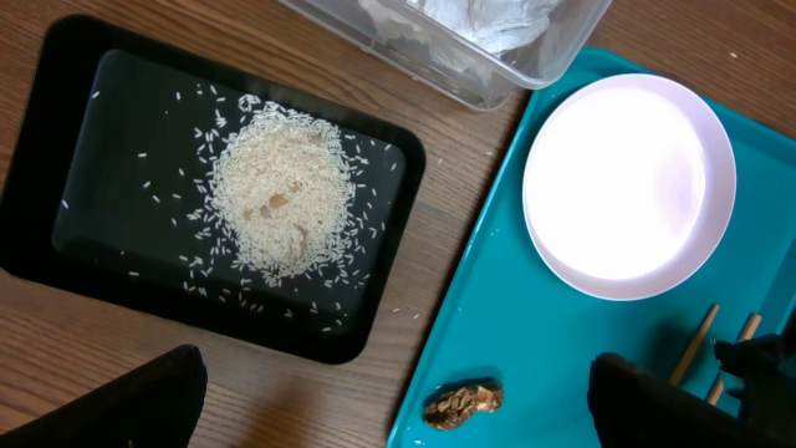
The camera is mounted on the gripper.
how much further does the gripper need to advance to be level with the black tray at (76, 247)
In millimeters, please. 204mm in the pointing direction.
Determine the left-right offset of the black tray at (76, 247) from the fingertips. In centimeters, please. My estimate is 25.4cm left.
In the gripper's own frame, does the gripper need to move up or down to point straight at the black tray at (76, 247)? It's down.
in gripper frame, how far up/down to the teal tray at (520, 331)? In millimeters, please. Move 169mm down.
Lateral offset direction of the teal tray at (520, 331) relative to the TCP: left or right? For the teal tray at (520, 331), it's right.
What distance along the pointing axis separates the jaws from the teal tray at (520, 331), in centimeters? 20.8cm from the fingertips.
